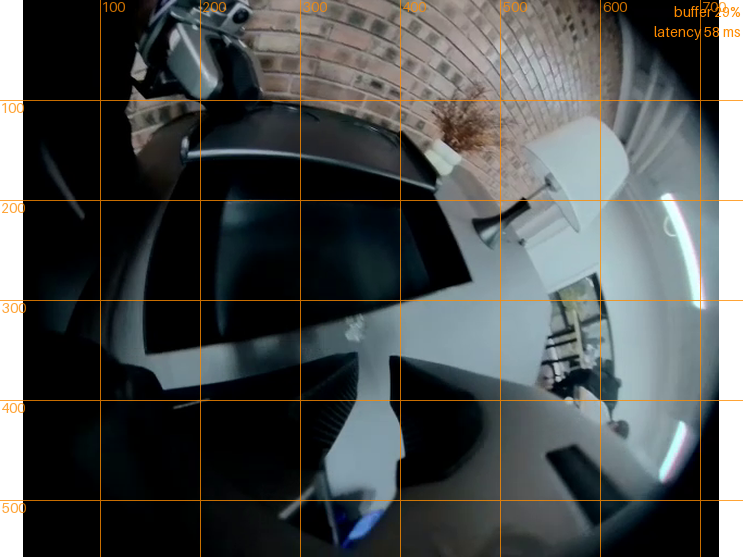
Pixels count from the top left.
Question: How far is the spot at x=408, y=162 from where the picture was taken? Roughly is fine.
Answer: 17 cm.

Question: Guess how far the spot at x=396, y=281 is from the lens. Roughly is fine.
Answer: Maybe 18 cm.

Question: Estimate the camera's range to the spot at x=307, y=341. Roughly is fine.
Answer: I'd say 12 cm.

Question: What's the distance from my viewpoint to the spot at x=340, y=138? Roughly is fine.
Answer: 14 cm from the camera.

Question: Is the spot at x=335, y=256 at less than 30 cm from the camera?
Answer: yes

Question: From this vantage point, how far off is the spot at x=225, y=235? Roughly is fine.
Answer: Approximately 11 cm.

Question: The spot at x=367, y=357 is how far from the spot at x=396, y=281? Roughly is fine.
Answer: My estimate is 8 cm.

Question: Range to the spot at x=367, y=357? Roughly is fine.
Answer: The camera is 13 cm from the spot at x=367, y=357.

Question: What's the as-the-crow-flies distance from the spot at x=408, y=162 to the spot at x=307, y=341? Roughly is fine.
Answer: About 21 cm apart.

